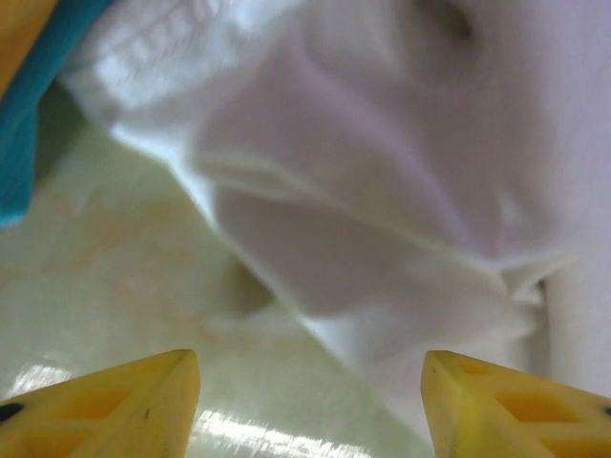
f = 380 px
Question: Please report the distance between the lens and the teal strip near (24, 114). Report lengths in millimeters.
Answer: 59 millimeters.

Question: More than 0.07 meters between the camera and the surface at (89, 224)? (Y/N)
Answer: Y.

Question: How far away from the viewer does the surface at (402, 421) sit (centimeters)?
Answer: 11.9 centimeters.

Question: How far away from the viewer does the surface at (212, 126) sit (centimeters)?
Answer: 7.5 centimeters.

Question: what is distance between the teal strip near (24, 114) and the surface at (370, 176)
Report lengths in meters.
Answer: 0.064 meters.

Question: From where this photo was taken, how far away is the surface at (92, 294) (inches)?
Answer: 3.6 inches.

